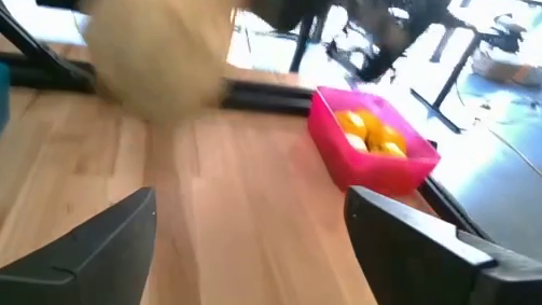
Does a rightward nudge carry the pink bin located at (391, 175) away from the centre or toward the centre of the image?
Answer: away from the centre
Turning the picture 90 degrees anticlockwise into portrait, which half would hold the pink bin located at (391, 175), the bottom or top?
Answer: top
